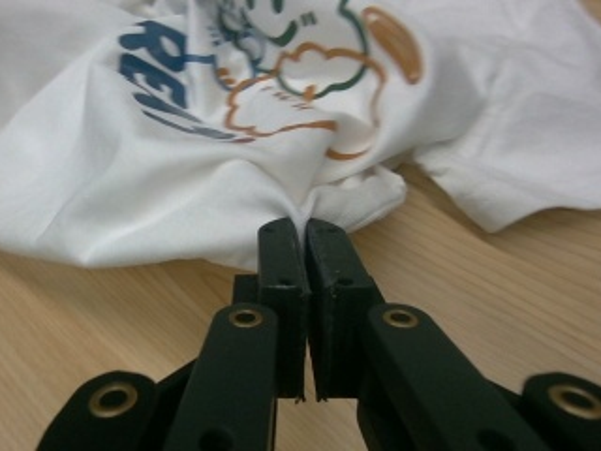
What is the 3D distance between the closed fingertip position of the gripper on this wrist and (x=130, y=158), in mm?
62

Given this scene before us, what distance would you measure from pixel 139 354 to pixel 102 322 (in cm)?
2.2

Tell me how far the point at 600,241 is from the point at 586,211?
1.4cm

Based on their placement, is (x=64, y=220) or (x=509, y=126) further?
(x=509, y=126)

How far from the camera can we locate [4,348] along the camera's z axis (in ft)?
0.507

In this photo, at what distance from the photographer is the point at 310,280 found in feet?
0.291

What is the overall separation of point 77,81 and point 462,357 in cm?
19.6

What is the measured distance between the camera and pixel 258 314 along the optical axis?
0.070 meters

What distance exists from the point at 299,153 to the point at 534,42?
0.161 m

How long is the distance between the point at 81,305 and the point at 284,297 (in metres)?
0.126

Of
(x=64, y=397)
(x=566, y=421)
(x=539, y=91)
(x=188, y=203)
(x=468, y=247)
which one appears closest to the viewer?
(x=566, y=421)

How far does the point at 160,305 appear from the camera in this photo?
0.162 m

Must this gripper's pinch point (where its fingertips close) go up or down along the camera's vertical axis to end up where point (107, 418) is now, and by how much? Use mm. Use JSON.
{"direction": "down", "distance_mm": 18}

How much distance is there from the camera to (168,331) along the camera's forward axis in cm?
15.7

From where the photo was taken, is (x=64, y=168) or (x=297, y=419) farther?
(x=64, y=168)

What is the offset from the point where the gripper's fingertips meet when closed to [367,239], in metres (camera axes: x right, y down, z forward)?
(0.029, 0.000, 0.062)

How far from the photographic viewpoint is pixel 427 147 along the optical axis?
186 mm

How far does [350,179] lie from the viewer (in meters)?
0.162

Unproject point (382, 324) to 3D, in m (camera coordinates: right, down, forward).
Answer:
(0.013, 0.016, 0.069)

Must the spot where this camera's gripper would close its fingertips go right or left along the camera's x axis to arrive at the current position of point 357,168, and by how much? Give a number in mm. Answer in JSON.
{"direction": "right", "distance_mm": 24}

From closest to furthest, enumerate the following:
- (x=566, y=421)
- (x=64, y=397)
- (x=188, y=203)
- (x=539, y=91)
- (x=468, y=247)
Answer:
(x=566, y=421)
(x=188, y=203)
(x=64, y=397)
(x=468, y=247)
(x=539, y=91)

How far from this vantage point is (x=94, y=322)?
15.9 centimetres

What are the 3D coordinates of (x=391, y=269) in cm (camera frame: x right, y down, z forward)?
(3.6, 1.8, 16.7)

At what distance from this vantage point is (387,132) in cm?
16.7

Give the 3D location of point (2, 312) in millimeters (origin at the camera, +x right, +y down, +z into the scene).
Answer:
(-127, 37, 163)

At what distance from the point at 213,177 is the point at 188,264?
60mm

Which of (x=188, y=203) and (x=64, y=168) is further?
(x=64, y=168)
